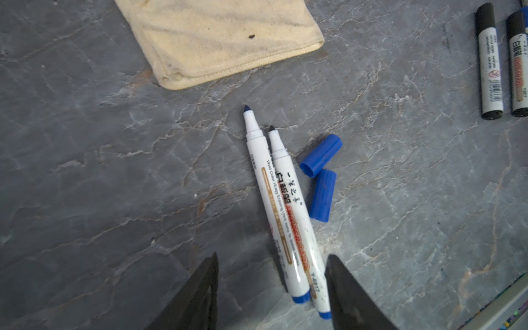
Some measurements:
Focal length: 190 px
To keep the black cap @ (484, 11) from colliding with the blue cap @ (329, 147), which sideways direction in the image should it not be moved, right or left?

Left

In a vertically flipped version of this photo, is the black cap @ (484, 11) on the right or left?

Right

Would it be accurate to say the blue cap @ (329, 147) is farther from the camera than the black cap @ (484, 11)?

No

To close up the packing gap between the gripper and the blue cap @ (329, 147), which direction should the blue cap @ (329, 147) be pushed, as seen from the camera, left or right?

Left

